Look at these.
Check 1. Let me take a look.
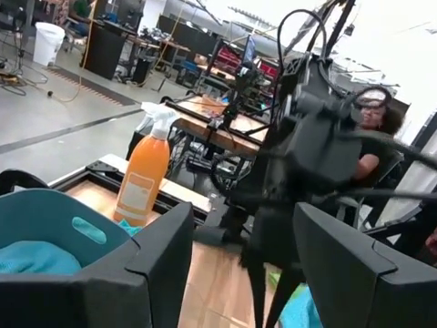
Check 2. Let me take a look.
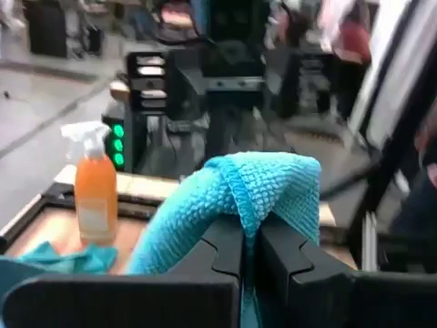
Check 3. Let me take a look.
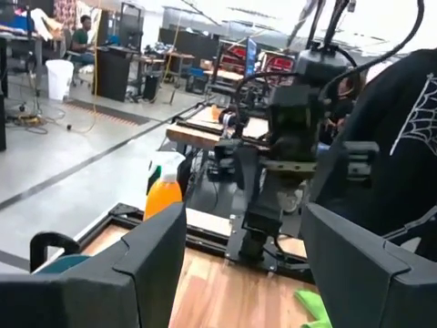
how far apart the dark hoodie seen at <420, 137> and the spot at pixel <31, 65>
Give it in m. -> 5.40 meters
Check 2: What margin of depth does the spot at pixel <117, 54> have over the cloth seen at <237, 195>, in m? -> 5.45 meters
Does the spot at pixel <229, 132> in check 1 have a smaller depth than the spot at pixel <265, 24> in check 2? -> nope
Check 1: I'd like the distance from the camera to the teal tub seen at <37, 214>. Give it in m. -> 0.42 meters
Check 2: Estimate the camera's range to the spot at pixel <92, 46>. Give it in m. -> 5.24 meters
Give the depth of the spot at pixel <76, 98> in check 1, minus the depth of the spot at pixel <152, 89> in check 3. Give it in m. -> -1.77 meters
